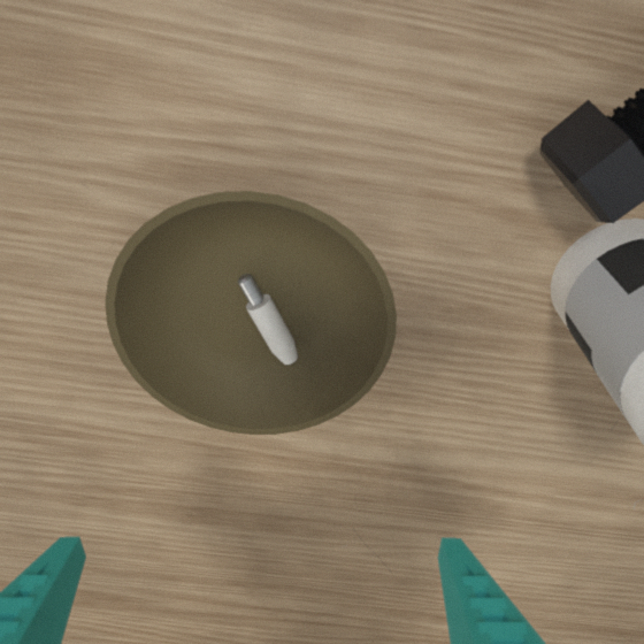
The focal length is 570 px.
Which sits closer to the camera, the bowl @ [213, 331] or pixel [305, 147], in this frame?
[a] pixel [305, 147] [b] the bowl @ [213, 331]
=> [a]
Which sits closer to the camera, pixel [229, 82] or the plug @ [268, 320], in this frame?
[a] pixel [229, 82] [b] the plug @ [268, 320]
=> [a]
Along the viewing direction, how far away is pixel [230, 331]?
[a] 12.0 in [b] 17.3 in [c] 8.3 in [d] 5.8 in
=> [c]
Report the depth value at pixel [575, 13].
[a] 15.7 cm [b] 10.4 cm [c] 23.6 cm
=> [a]
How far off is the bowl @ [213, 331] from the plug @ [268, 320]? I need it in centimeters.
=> 2.6 cm
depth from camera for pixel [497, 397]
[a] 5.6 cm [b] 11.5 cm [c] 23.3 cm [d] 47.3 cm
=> [c]
